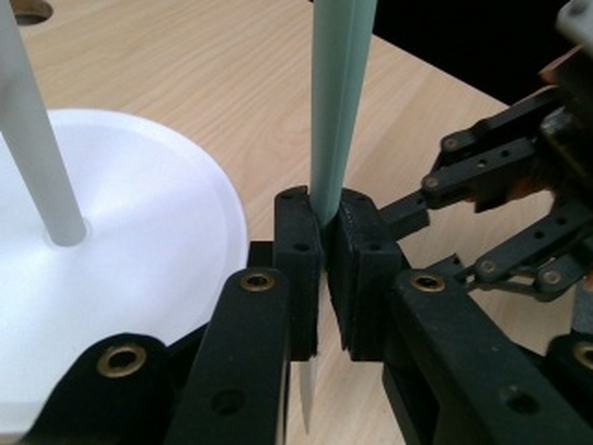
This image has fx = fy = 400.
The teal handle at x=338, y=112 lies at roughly 3.0 in from the camera.
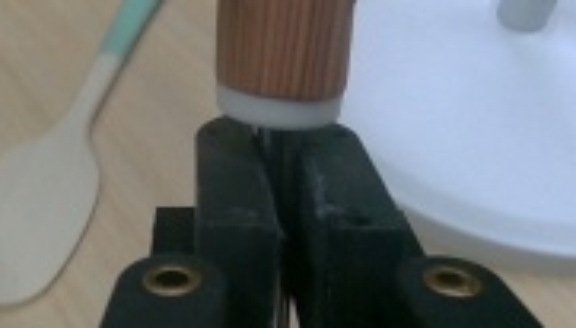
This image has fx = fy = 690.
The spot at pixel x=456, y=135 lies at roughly 9.6 in from the camera.
